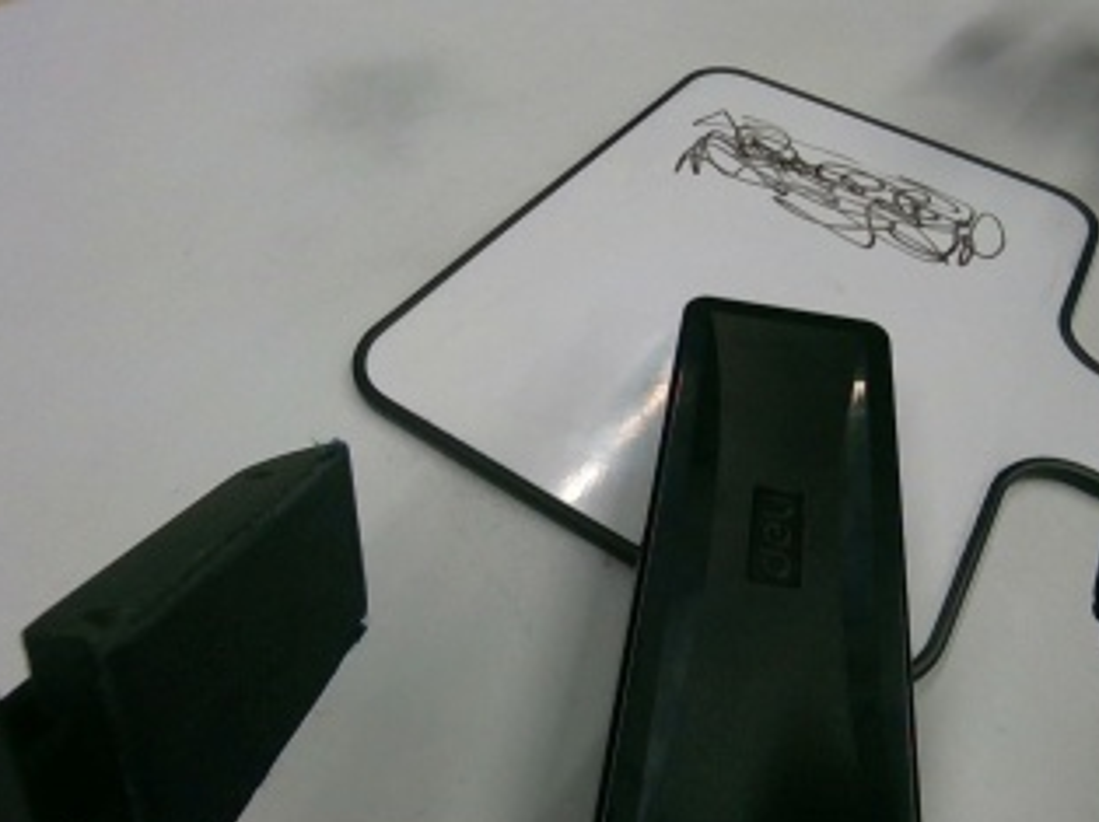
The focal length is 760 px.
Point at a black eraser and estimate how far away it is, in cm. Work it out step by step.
Pixel: (768, 561)
Endpoints: (642, 568), (901, 568)
Apparent span = 901 - 642 = 259 px
Actual span ≈ 4.8 cm
Depth = focal length * actual span / apparent span = 760 * 4.8 / 259 = 14.1 cm
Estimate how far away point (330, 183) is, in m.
0.250
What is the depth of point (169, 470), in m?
0.180
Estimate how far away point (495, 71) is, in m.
0.300
